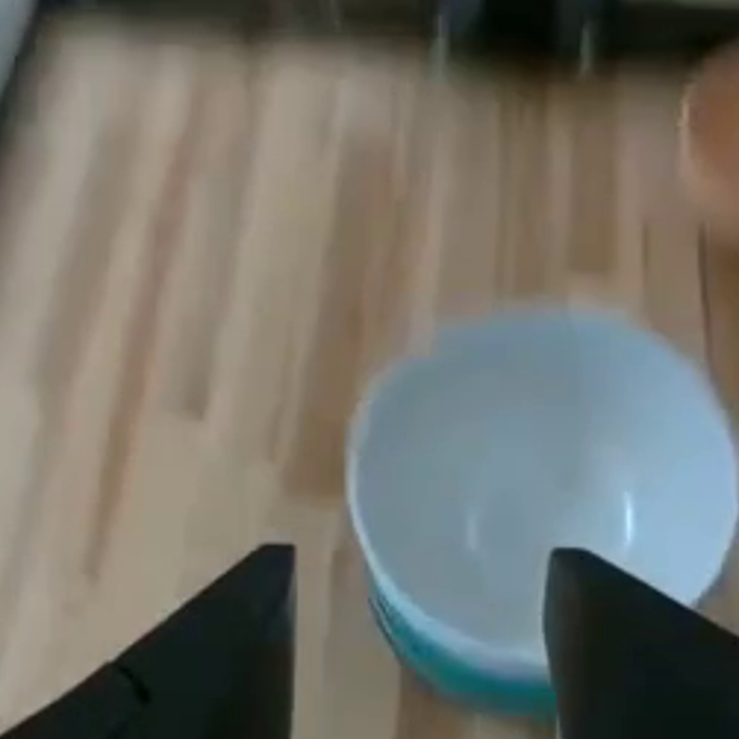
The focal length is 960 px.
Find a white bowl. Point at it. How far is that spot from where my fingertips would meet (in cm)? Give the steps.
Where the fingertips would meet: at (439, 595), depth: about 11.0 cm
White bowl: at (543, 440), depth: about 43.5 cm
Forward = object depth - fingertip depth = 43.5 - 11.0 = 32.5 cm
Right of the fingertips: about 7.8 cm
Down from the fingertips: about -1.4 cm
Straight-line distance = sqrt(forward^2 + right^2 + down^2) = sqrt(32.5^2 + 7.8^2 + (-1.4)^2) = 33.5 cm
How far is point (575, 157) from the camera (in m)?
0.694
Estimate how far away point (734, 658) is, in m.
0.077
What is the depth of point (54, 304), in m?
0.640
